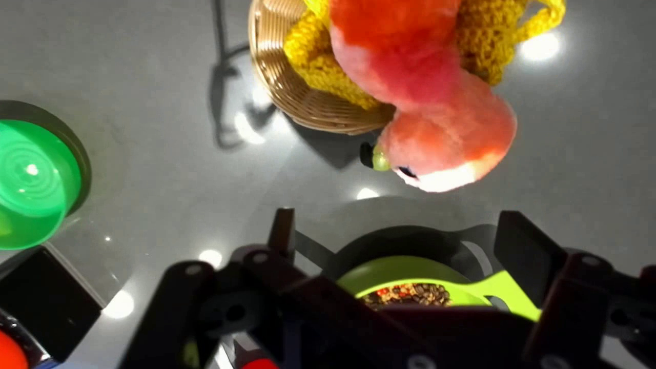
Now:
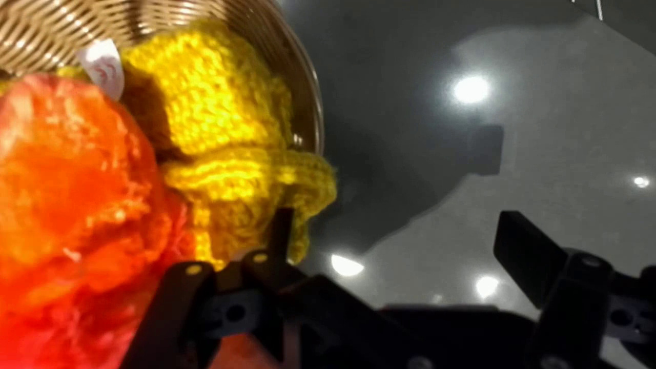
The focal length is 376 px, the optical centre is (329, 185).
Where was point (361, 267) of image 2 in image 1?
hidden
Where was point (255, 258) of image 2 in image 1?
on the gripper
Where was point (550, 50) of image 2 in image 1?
out of view
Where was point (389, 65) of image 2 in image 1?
out of view
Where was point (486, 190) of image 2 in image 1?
[611, 66]
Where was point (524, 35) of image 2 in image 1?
out of view
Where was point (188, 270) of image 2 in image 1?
on the gripper
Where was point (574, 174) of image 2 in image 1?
out of view
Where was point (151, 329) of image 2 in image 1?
on the gripper
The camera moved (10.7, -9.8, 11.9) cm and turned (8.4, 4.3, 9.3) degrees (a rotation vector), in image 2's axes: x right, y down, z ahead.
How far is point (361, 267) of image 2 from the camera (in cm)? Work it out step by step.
In image 1: hidden, so can't triangulate
Depth by eye ≈ 25.8 cm
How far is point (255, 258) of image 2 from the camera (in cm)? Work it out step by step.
In image 1: it moves with the camera, so can't triangulate
Depth by eye ≈ 11.4 cm
